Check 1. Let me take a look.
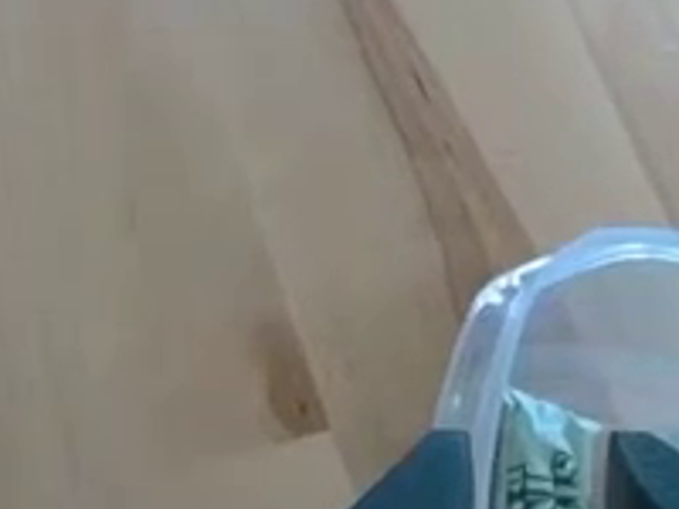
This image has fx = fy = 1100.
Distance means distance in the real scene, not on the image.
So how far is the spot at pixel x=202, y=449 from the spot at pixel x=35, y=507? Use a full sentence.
The Euclidean distance from the spot at pixel x=202, y=449 to the spot at pixel x=35, y=507 measures 2.7 cm.
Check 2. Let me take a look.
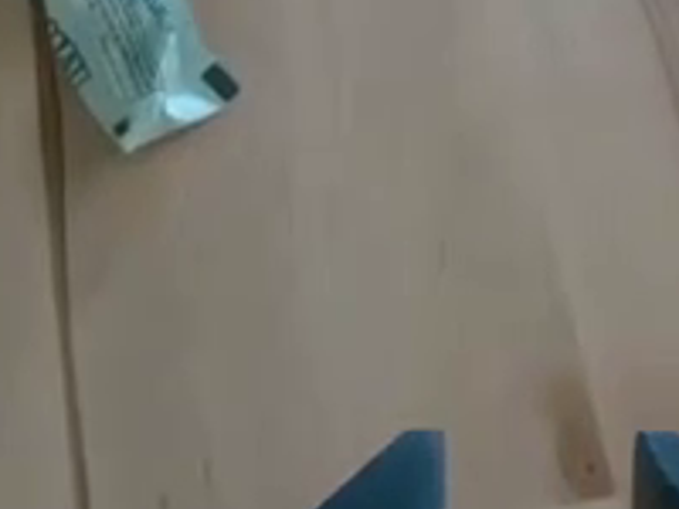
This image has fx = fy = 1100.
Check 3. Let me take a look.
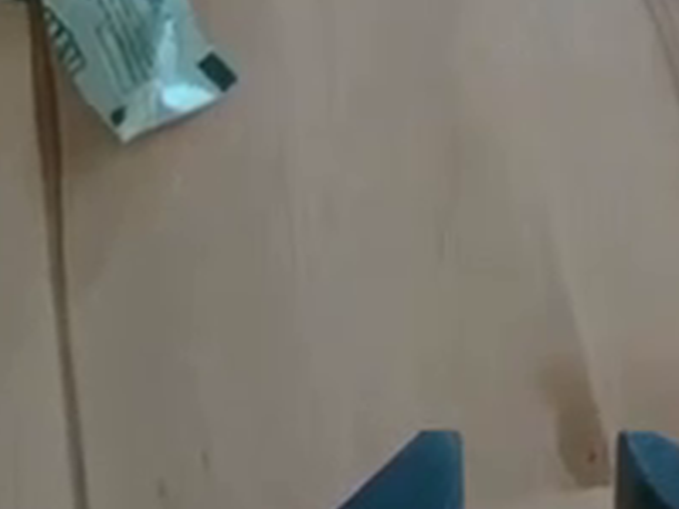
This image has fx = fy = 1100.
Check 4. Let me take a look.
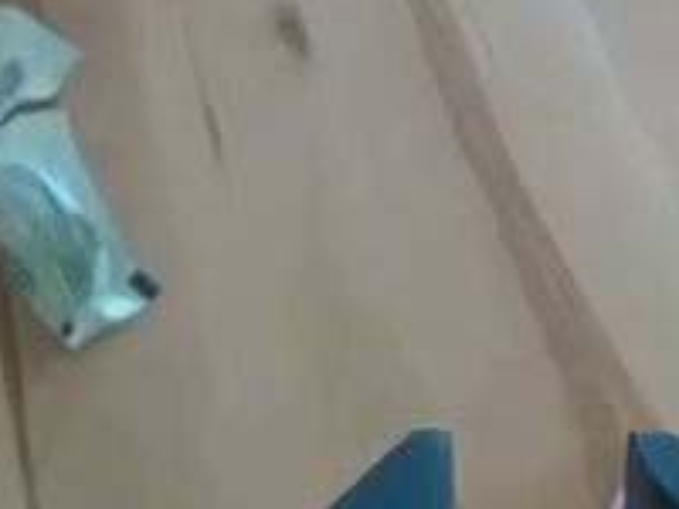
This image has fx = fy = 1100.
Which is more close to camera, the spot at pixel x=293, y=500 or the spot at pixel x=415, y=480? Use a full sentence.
The spot at pixel x=293, y=500 and the spot at pixel x=415, y=480 differ in depth, and the closer of them is the spot at pixel x=415, y=480.
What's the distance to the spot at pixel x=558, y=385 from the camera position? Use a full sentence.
Measured from the camera, the spot at pixel x=558, y=385 is 25.7 cm away.
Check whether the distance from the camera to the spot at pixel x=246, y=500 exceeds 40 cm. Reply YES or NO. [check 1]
NO
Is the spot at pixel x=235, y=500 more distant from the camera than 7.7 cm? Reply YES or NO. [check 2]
YES
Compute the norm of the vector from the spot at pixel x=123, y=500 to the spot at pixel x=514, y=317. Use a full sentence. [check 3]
A straight line from the spot at pixel x=123, y=500 to the spot at pixel x=514, y=317 would be 7.2 cm long.
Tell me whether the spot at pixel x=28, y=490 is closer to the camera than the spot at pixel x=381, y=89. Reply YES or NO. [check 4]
YES
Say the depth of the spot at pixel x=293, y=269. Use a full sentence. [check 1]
The z-distance from the camera to the spot at pixel x=293, y=269 is 20.5 cm.
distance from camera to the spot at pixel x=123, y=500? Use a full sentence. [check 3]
Looking through the camera, the spot at pixel x=123, y=500 is about 17.1 cm away.
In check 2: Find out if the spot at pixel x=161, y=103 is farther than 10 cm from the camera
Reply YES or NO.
YES
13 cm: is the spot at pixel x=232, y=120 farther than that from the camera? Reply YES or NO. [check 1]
YES
